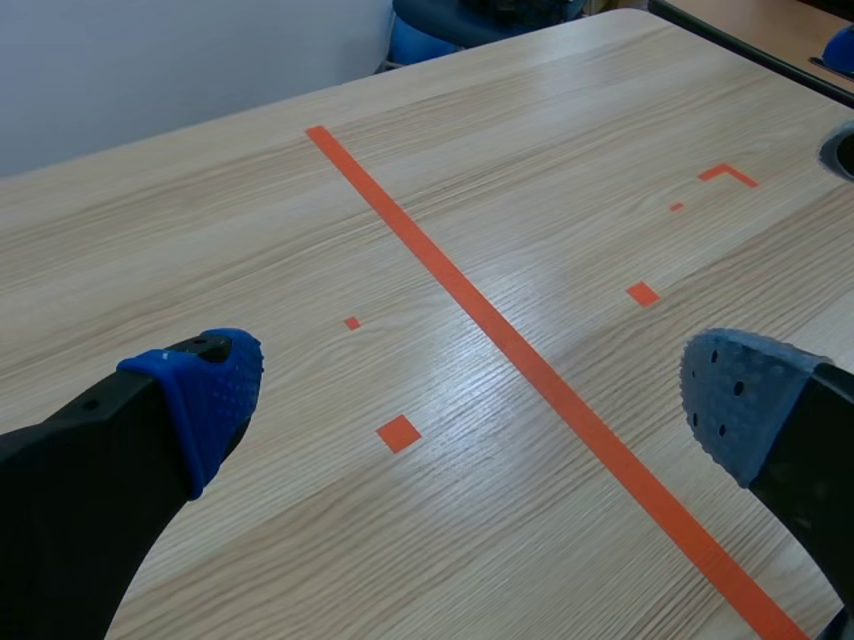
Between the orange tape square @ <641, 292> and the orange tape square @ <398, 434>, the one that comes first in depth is the orange tape square @ <398, 434>.
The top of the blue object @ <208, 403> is 21.6 cm above the table.
